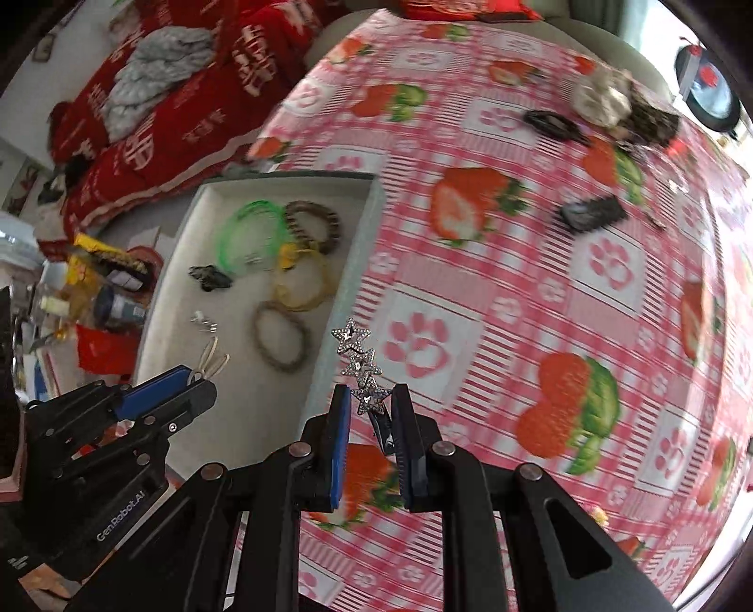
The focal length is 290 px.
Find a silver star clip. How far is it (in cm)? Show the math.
Pixel: (351, 336)
Opposite edges: (347, 320), (356, 352)
Span in the image = sqrt((356 - 347)^2 + (352 - 320)^2) = 33 px
Physical span ≈ 1.5 cm
Distance = focal length * physical span / span in the image = 290 * 1.5 / 33 = 13.2 cm
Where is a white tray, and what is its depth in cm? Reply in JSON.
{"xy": [262, 408], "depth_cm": 21.4}
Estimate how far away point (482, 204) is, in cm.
20.7
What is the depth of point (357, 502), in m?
0.186
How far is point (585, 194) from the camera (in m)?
0.184
